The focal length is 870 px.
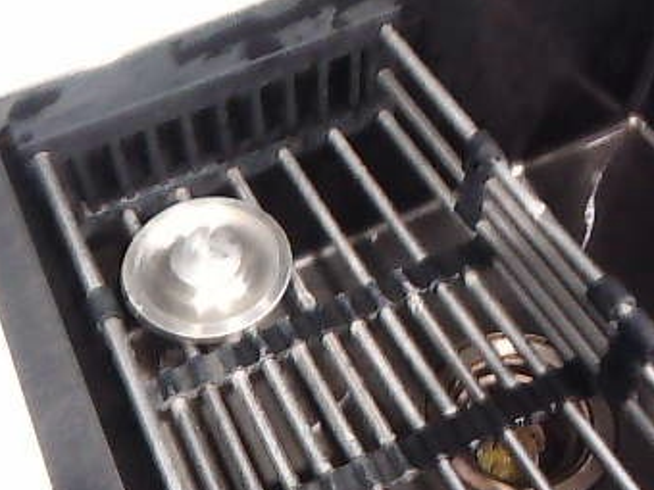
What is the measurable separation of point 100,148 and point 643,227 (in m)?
0.385

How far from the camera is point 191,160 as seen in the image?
473 mm

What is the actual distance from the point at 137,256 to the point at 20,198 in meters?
0.069

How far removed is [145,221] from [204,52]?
0.103 metres

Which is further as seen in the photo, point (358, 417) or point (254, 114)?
point (254, 114)

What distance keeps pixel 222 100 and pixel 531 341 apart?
19.8cm

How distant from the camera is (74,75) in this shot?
1.423 feet

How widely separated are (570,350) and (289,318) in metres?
0.131

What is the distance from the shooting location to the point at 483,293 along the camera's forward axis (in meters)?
0.439

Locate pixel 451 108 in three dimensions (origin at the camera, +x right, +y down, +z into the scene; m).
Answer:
(0.059, -0.066, 0.427)

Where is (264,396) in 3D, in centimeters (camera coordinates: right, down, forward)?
(-3.0, 7.3, 41.8)

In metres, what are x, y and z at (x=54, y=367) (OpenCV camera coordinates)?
(-0.109, 0.049, 0.341)

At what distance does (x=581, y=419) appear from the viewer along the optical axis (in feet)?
1.328

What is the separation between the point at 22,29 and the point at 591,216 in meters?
0.402

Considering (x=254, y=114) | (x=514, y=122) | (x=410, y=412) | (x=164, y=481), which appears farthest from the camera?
(x=514, y=122)

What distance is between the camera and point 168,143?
0.457 meters

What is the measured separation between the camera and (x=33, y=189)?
1.351 ft

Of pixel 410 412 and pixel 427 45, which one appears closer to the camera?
pixel 410 412

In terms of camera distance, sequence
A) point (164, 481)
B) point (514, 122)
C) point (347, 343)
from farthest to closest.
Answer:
point (514, 122) > point (347, 343) > point (164, 481)

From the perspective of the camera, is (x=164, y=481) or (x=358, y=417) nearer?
(x=164, y=481)

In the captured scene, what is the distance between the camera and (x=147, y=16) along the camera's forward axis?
0.470 m

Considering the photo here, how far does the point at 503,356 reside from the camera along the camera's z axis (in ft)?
1.485

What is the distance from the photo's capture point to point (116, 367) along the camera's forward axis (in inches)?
14.22
